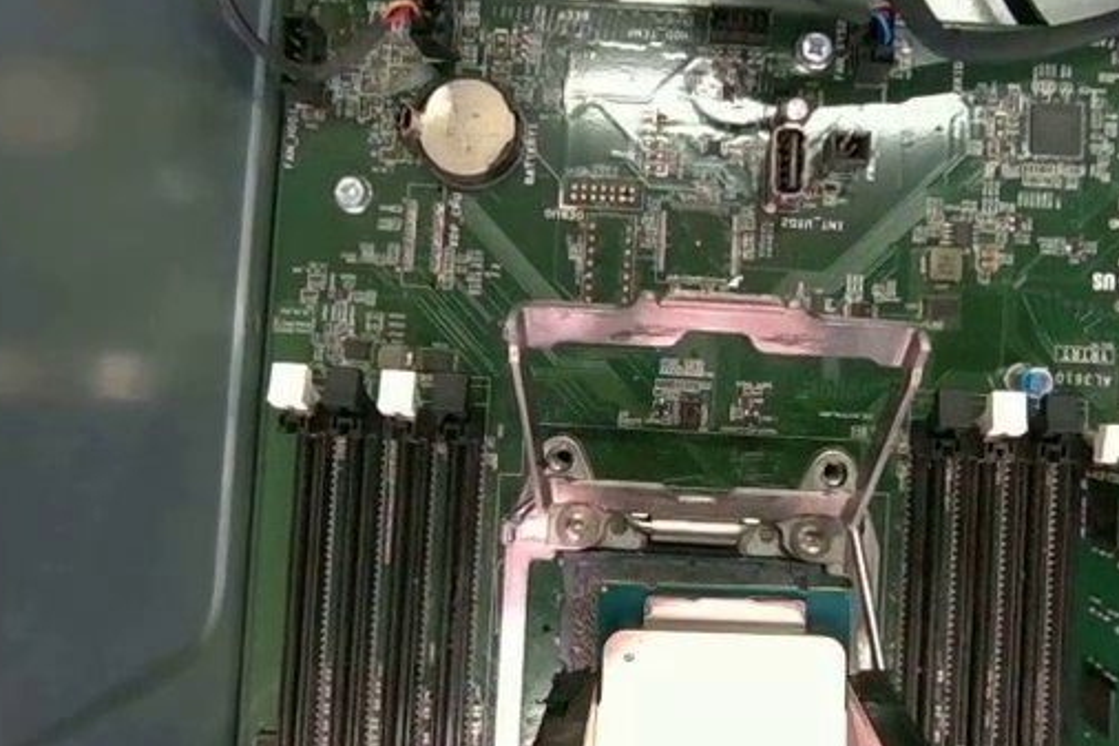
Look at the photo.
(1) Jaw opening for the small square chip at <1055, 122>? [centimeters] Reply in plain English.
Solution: The width across the small square chip at <1055, 122> works out to 1.2 cm.
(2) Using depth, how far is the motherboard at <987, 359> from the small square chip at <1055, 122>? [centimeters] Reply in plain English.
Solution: The distance separating the motherboard at <987, 359> and the small square chip at <1055, 122> is roughly 5.2 cm.
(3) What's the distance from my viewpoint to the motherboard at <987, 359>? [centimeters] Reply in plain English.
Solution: The motherboard at <987, 359> has a depth from the camera of 18.2 cm.
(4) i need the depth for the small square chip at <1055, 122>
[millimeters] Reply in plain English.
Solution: The range from the camera to the small square chip at <1055, 122> is 184 mm.
